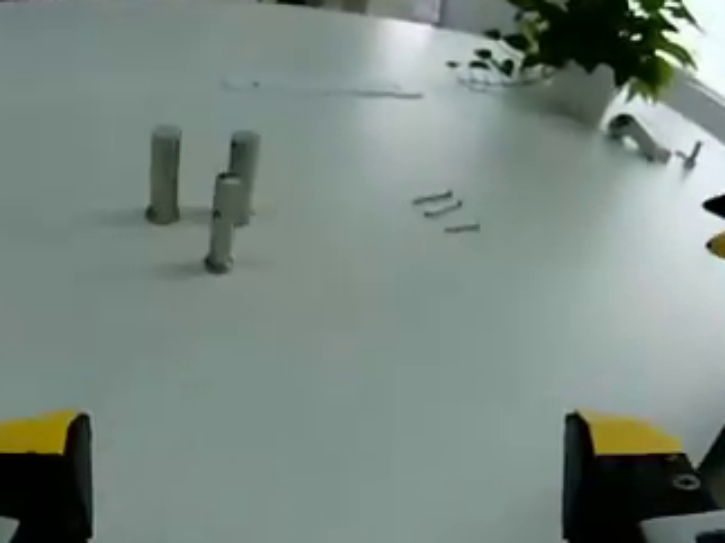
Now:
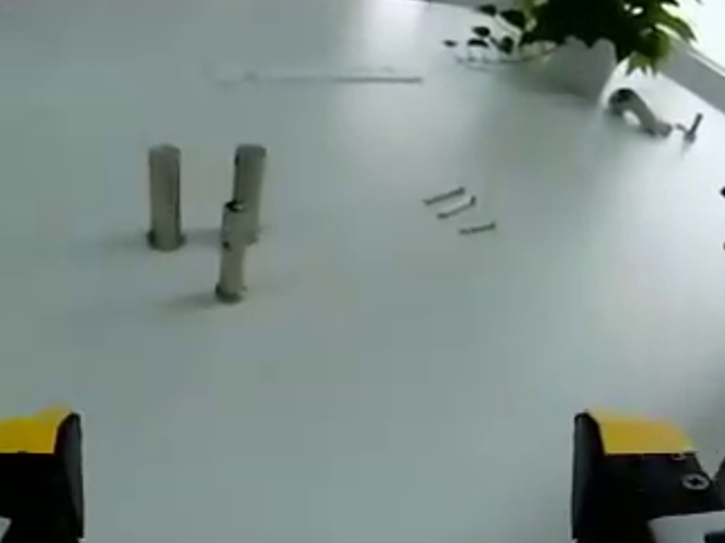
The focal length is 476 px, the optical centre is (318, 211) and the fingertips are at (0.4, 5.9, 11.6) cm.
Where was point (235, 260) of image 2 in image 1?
[225, 233]
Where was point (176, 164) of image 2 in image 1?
[176, 144]
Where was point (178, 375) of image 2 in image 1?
[167, 337]
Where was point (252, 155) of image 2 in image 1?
[248, 141]
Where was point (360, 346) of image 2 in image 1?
[344, 324]
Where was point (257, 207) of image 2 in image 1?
[250, 191]
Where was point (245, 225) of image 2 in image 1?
[238, 204]
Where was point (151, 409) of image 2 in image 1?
[141, 368]
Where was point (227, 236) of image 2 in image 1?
[218, 206]
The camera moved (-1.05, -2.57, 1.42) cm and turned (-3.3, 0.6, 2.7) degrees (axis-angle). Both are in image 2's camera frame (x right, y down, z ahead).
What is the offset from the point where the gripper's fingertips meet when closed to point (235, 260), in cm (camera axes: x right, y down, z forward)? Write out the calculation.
Same point in image 1: (225, 233)
Lens distortion: small
With the camera's turn undone = (225, 233) rotated by (3.3, -0.6, -2.7) degrees = (220, 210)
Parallax in y = 210 - 260 = -50 px
Pixels from centre = 210 - 211 = -1 px
Depth = (focal length × move down - pixels from centre × move ahead) / parallax = (476 × (-2.57) - (-1) × 1.42) / (-50) = (-1223.32 - (-1.42)) / (-50) = -1221.9 / (-50) = 24.4 cm
Right of the camera = (x - centre x) × depth / focal length = (235 - 318) × 24.4 / 476 = -4.3 cm
Down from the camera = (y - centre y) × depth / focal length = (260 - 211) × 24.4 / 476 = 2.5 cm
From the fingertips = (right, down, depth) - fingertips = (-4.3, 2.5, 24.4) - (0.4, 5.9, 11.6) = (-4.7, -3.4, 12.8) cm
Is that point where the fingertips would close? no
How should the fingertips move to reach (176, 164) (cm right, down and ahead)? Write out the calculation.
Same point in image 1: (176, 144)
Lens distortion: small
With the camera's turn undone = (176, 144) rotated by (3.3, -0.6, -2.7) degrees = (165, 123)
Parallax in y = 123 - 164 = -41 px
Pixels from centre = 123 - 211 = -88 px
Depth = (focal length × move down - pixels from centre × move ahead) / parallax = (476 × (-2.57) - (-88) × 1.42) / (-41) = (-1223.32 - (-124.96)) / (-41) = -1098.36 / (-41) = 26.8 cm
Right of the camera ≈ -8.3 cm
Down from the camera ≈ -2.7 cm
From the fingertips = (right, down, depth) - fingertips = (-8.3, -2.7, 26.8) - (0.4, 5.9, 11.6) = (-8.7, -8.6, 15.2) cm
Is that point where the fingertips would close? no
